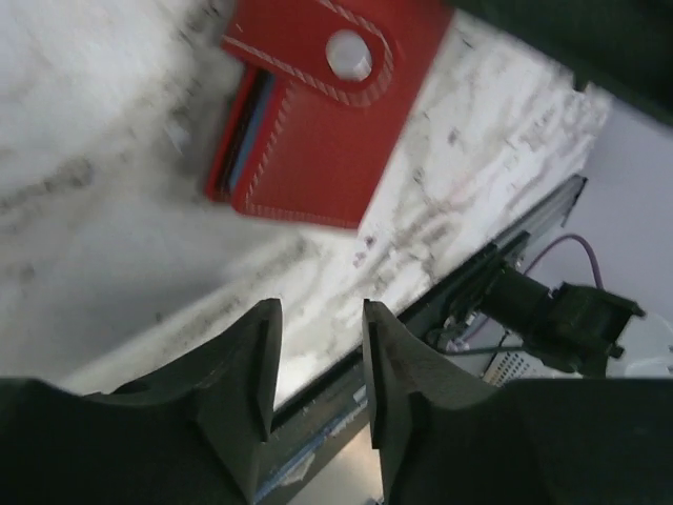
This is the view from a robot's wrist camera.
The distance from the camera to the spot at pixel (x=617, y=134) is 0.586 metres.
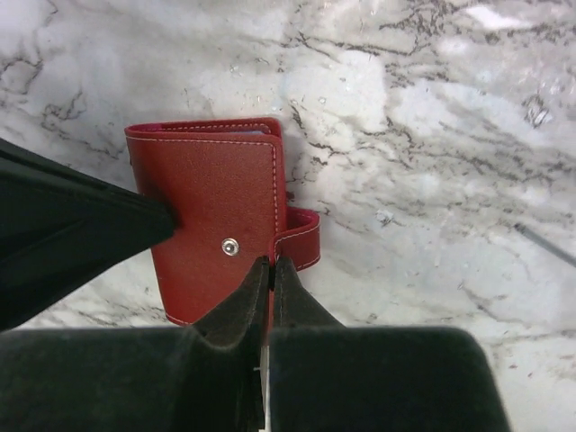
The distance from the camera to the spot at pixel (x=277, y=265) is 0.133 metres.
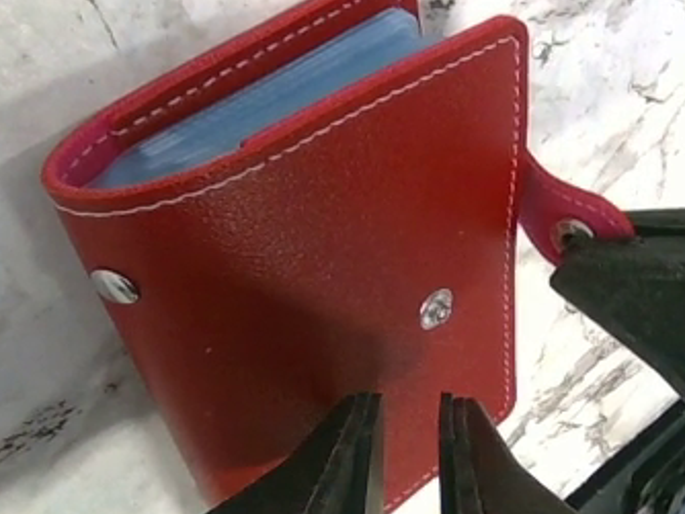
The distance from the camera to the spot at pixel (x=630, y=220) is 0.147 metres.
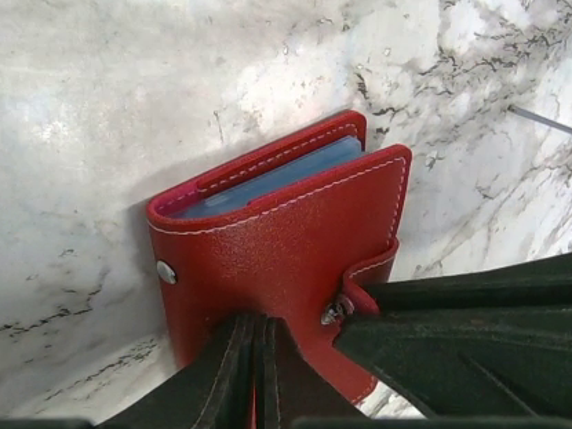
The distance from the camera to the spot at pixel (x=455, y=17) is 0.181 metres.
